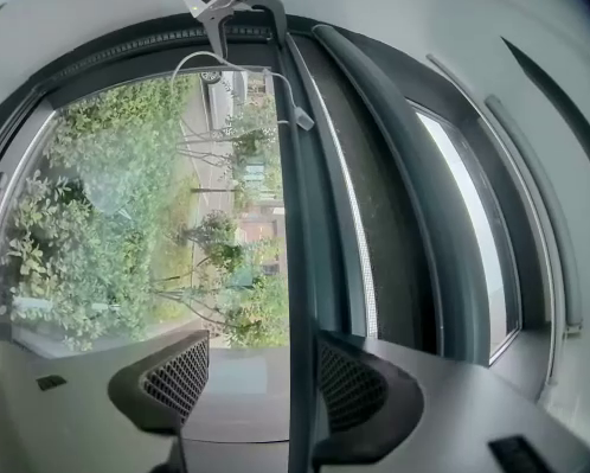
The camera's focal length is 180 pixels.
> How do point x=122, y=190 and point x=165, y=132 compare, which is closer to the camera?
point x=122, y=190
> distance from point x=114, y=202 to point x=142, y=172? Report lengths in inches. Just the number.
12.7
> Which is nearer to us in this shot, point x=114, y=202 or point x=142, y=172?
point x=114, y=202
> the depth at point x=126, y=204? Report lengths in inches. Just the number.
27.5
